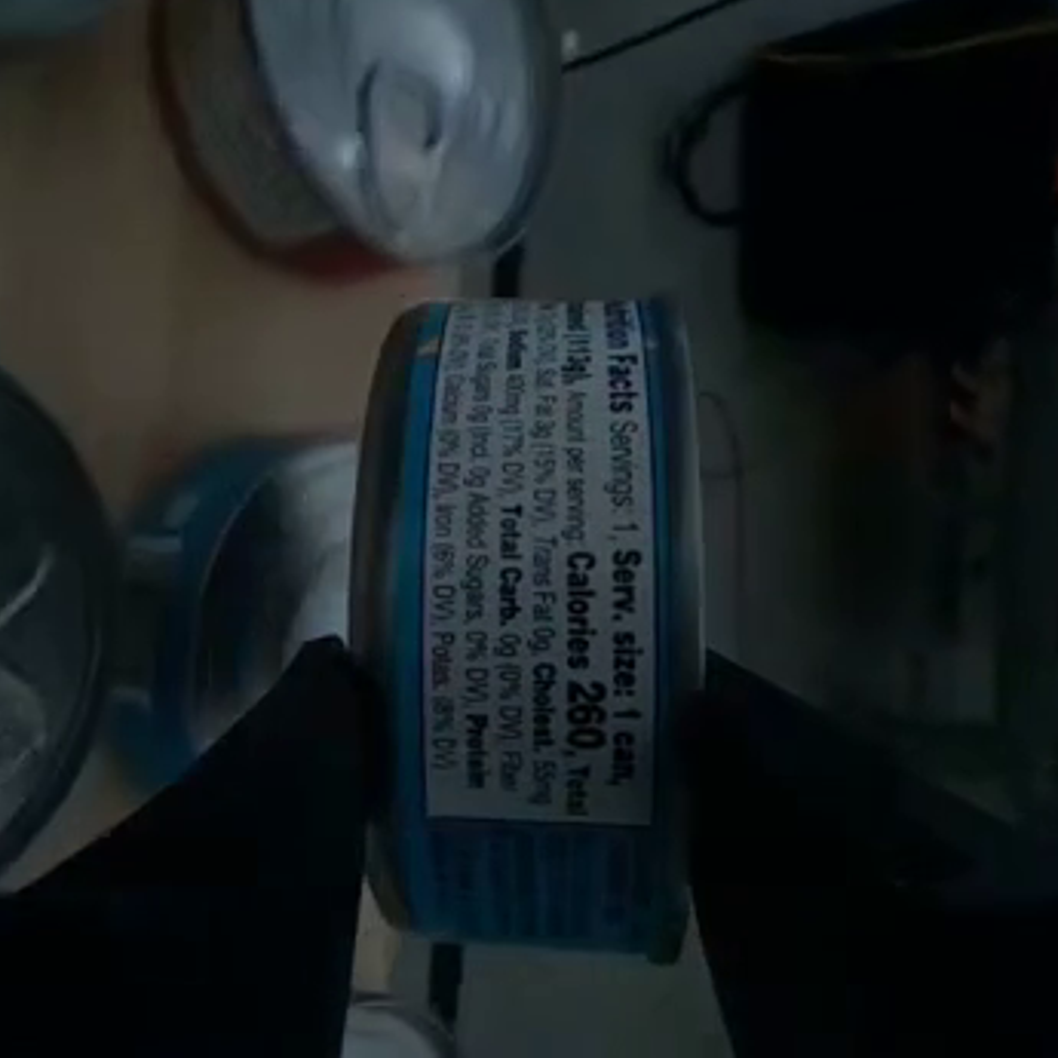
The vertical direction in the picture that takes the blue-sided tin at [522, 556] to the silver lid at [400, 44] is up.
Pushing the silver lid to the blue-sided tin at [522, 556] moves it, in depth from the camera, closer
